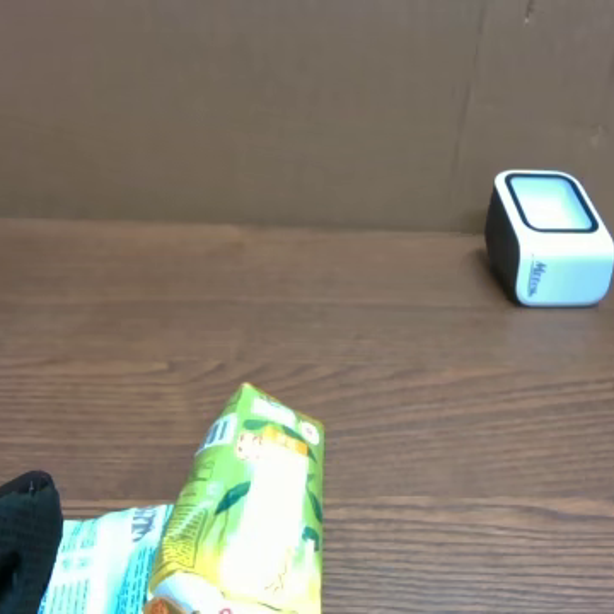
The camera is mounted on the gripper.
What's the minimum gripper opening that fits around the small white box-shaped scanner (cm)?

10.9

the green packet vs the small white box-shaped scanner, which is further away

small white box-shaped scanner

